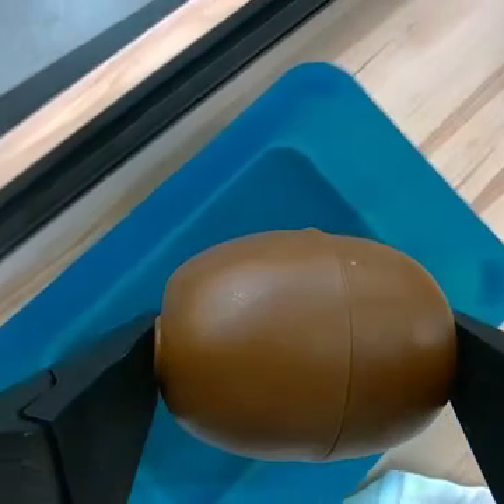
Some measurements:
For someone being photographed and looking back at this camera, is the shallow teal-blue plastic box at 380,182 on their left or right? left
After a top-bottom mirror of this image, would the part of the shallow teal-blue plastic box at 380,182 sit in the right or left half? right
